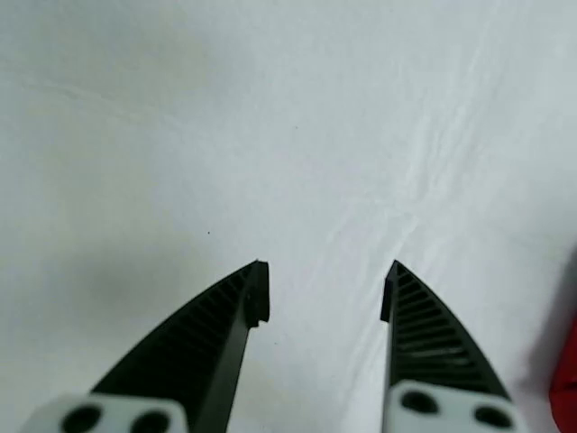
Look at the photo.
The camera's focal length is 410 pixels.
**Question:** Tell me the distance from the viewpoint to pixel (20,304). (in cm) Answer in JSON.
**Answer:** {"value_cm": 26}

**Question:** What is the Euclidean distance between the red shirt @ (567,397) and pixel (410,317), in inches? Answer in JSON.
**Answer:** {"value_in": 7}

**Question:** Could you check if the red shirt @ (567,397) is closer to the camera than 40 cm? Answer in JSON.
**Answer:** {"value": true}

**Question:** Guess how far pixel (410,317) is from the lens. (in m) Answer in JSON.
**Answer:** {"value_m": 0.10}

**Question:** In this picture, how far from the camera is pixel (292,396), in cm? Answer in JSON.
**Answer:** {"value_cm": 26}

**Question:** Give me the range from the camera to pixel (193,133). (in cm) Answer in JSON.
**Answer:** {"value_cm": 23}

